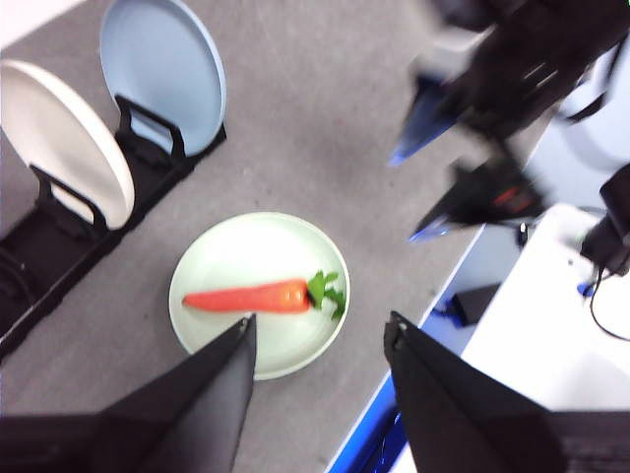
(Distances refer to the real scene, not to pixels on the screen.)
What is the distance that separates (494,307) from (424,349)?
457 mm

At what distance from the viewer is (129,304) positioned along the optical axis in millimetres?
518

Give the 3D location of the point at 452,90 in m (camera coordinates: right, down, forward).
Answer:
(0.094, -0.106, 0.323)

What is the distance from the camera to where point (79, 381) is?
1.558 ft

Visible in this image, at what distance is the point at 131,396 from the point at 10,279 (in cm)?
52.6

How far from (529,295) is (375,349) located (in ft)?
0.646

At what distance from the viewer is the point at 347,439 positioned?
0.452 metres

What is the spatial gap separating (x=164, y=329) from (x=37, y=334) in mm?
140

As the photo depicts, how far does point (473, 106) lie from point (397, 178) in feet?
0.960

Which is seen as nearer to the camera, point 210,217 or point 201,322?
point 201,322

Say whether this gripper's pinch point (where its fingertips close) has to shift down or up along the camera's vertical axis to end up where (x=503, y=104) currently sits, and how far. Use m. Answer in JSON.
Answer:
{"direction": "up", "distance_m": 0.116}

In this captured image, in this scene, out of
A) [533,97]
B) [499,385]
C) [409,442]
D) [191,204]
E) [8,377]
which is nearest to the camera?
[499,385]

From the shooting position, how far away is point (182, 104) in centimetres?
57.1

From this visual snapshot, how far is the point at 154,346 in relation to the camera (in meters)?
0.494

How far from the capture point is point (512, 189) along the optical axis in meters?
0.308

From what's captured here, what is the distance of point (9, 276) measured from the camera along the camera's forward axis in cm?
50.8

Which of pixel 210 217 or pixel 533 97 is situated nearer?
pixel 533 97

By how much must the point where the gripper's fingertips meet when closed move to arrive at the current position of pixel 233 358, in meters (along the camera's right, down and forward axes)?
(-0.021, 0.001, -0.028)

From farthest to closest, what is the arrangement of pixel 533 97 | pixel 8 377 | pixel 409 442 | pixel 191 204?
pixel 191 204, pixel 8 377, pixel 533 97, pixel 409 442

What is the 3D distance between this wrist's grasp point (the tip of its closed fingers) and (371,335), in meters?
0.381

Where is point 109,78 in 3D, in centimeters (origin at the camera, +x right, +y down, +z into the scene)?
(-27.4, -20.5, 58.1)

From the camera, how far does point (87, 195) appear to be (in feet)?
1.750

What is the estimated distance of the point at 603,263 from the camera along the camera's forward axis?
0.535 m

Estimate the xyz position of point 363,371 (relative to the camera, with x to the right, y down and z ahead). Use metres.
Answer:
(0.045, 0.144, 0.482)

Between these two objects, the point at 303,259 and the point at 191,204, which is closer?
the point at 303,259

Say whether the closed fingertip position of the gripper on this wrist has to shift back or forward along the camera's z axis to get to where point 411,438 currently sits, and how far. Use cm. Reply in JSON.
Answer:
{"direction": "back", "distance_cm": 2.3}

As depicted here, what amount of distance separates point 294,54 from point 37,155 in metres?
0.405
